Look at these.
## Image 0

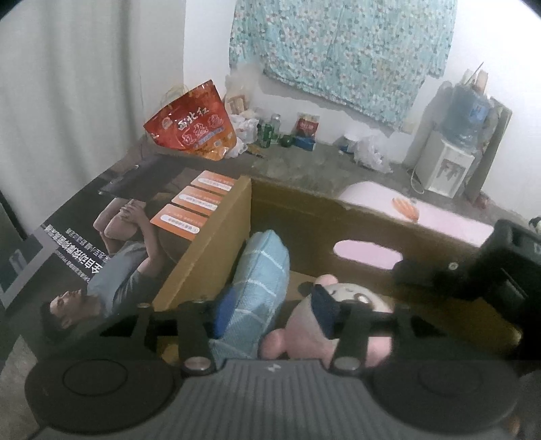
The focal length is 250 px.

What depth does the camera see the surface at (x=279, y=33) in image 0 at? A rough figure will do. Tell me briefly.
Estimated at 1189mm.

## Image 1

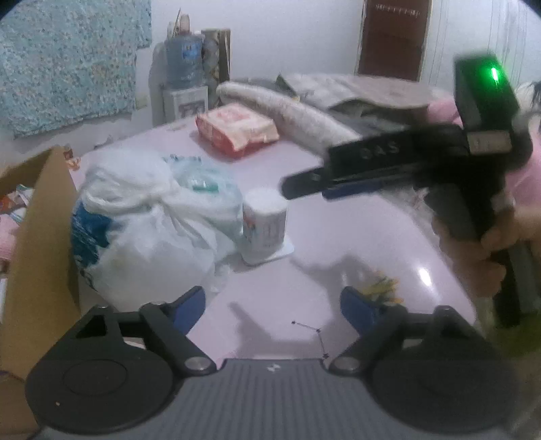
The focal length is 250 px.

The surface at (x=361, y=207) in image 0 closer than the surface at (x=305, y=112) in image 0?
Yes.

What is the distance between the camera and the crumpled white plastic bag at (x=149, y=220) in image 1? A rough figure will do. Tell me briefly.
207mm, roughly.

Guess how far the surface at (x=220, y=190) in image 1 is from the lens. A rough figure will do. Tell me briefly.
Somewhere near 259mm.

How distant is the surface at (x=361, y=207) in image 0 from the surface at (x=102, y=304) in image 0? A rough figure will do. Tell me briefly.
Around 348mm.

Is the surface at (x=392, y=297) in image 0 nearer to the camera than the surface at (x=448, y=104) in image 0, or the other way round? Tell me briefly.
The nearer one is the surface at (x=392, y=297) in image 0.

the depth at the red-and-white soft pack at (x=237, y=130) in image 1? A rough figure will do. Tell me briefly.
I'd say 448mm.

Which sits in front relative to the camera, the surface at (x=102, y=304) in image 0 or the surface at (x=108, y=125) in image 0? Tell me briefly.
It looks like the surface at (x=102, y=304) in image 0 is nearer.

